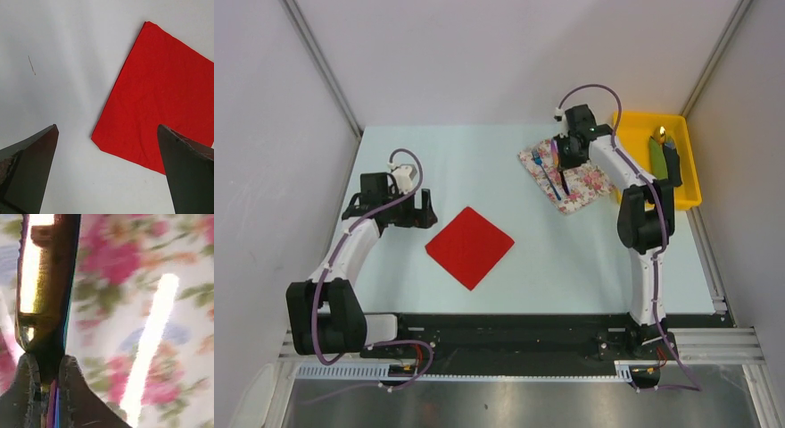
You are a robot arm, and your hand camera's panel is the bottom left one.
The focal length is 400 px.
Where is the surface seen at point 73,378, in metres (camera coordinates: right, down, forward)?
(-0.010, 0.017, 0.117)

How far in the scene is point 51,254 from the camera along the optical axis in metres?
0.131

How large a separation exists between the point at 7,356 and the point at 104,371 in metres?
0.059

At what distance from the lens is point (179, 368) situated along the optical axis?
0.794 ft

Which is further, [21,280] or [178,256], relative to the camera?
[178,256]

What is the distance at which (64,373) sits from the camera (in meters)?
0.122

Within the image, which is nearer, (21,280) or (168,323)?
(21,280)

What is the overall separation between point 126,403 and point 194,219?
0.373 ft

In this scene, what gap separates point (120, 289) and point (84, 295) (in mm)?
21

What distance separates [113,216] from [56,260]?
94 mm

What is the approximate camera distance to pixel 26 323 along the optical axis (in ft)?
0.455

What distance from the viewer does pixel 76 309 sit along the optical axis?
0.759 feet

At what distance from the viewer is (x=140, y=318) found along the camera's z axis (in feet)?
0.764

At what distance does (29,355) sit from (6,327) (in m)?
0.100

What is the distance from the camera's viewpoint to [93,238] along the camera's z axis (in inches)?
8.64

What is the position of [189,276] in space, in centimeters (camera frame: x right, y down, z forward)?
(4.5, -2.4, 22.6)

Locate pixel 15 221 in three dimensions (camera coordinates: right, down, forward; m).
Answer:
(-0.051, -0.055, 0.216)

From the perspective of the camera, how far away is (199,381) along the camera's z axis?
0.802 feet

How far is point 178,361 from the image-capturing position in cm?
24.1

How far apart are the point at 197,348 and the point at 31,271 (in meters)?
0.135

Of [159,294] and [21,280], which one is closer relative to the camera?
[21,280]
